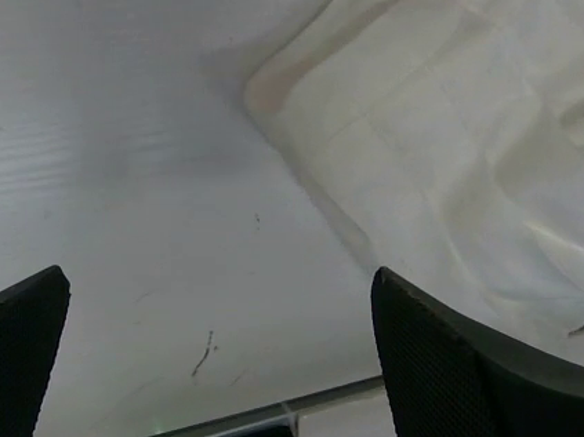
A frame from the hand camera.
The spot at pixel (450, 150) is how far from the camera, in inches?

about 12.8 in

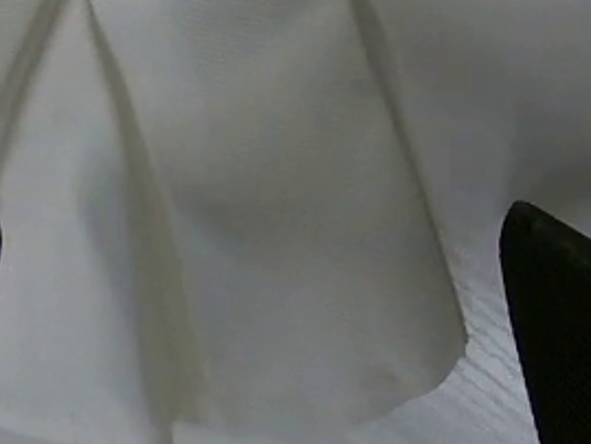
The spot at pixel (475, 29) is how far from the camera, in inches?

about 5.5 in

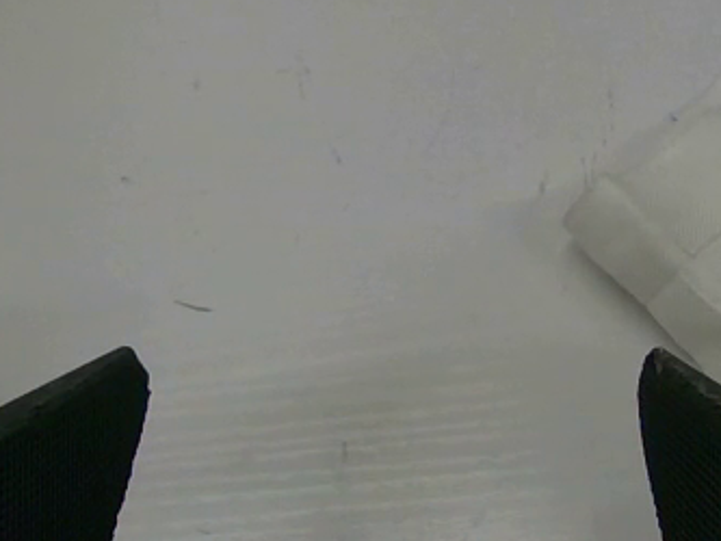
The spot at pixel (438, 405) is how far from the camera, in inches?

about 9.1 in

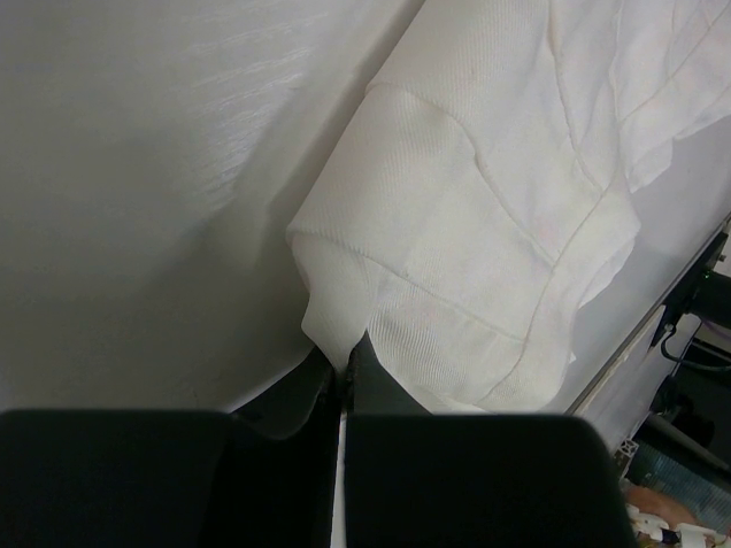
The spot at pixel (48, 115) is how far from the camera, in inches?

about 2.9 in

